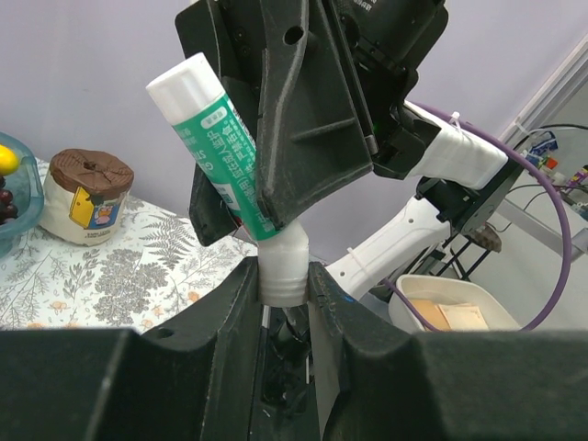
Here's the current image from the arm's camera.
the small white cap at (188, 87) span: 0.019 m
